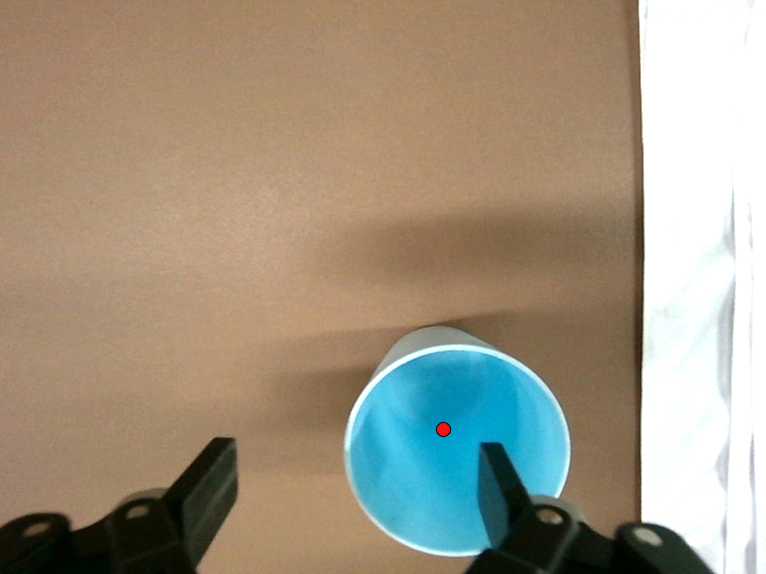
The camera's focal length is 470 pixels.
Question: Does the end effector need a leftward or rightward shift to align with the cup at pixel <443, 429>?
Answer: Right.

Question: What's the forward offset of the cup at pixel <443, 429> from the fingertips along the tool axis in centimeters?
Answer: About 7.2 cm.

